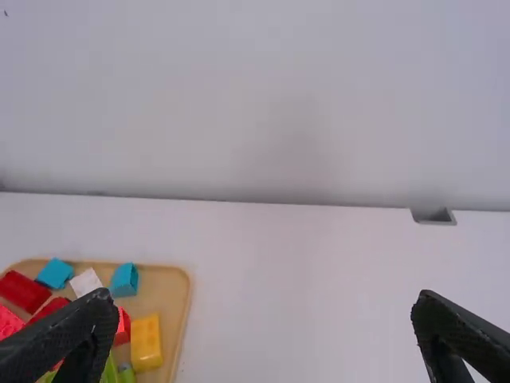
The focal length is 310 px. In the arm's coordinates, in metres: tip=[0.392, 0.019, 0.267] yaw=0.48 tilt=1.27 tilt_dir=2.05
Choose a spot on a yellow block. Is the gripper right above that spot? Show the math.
Yellow block: pixel (145, 345)
Spot straight below the gripper: below the image
Error right in the image ≈ -0.136 m
Error up in the image ≈ 0.091 m
Image right, in the arm's axes = (cos(yaw), sin(yaw)) = (cos(0.48), sin(0.48)) = (0.887, 0.462)
Image up, in the arm's axes = (-sin(yaw), cos(yaw)) = (-0.462, 0.887)
Move = error right × image right + error up × image up = -0.136 × (0.887, 0.462) + 0.091 × (-0.462, 0.887) = (-0.163, 0.018) m
Goal = tip + move = (0.392, 0.019) + (-0.163, 0.018) = (0.229, 0.037) m
Length of the move = √((-0.163)² + 0.018²) = 0.164 m
Lined up (within 0.02 m)? 0.164 ≥ 0.02, so no
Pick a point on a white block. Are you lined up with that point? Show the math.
White block: pixel (84, 282)
Spot straight below the gripper: below the image
Error right in the image ≈ -0.240 m
Error up in the image ≈ 0.172 m
Image right, in the arm's axes = (cos(yaw), sin(yaw)) = (cos(0.48), sin(0.48)) = (0.887, 0.462)
Image up, in the arm's axes = (-sin(yaw), cos(yaw)) = (-0.462, 0.887)
Move = error right × image right + error up × image up = -0.240 × (0.887, 0.462) + 0.172 × (-0.462, 0.887) = (-0.292, 0.042) m
Goal = tip + move = (0.392, 0.019) + (-0.292, 0.042) = (0.100, 0.061) m
Length of the move = √((-0.292)² + 0.042²) = 0.295 m
Lined up (within 0.02 m)? 0.295 ≥ 0.02, so no
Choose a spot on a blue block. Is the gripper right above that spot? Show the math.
Blue block: pixel (124, 279)
Spot straight below the gripper: below the image
Error right in the image ≈ -0.180 m
Error up in the image ≈ 0.168 m
Image right, in the arm's axes = (cos(yaw), sin(yaw)) = (cos(0.48), sin(0.48)) = (0.887, 0.462)
Image up, in the arm's axes = (-sin(yaw), cos(yaw)) = (-0.462, 0.887)
Move = error right × image right + error up × image up = -0.180 × (0.887, 0.462) + 0.168 × (-0.462, 0.887) = (-0.237, 0.066) m
Goal = tip + move = (0.392, 0.019) + (-0.237, 0.066) = (0.155, 0.085) m
Length of the move = √((-0.237)² + 0.066²) = 0.246 m
Lined up (within 0.02 m)? 0.246 ≥ 0.02, so no
